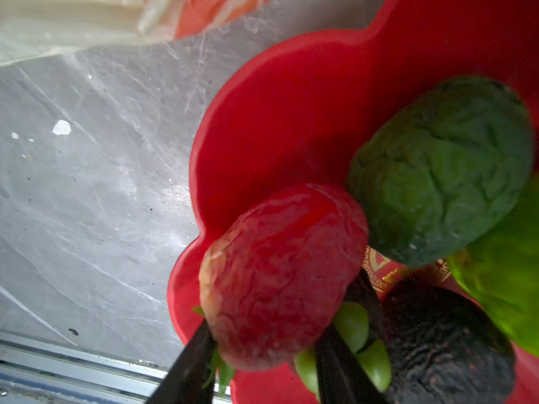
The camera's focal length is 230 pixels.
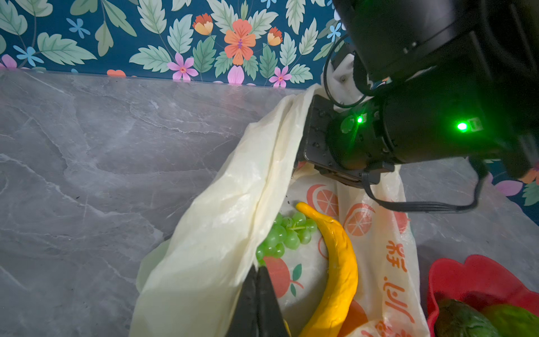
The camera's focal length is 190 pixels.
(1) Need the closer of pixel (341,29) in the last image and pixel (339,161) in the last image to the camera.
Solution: pixel (339,161) in the last image
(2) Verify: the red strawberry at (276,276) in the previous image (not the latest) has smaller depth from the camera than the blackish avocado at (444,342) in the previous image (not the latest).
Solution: yep
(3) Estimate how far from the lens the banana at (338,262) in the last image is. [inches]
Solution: 8.6 in
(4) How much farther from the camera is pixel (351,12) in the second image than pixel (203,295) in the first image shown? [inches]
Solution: 1.3 in
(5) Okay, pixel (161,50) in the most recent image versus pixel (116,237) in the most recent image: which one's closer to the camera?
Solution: pixel (116,237) in the most recent image
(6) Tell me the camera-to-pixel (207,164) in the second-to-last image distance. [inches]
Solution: 3.2 in
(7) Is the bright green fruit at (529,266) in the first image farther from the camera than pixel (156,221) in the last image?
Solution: nope
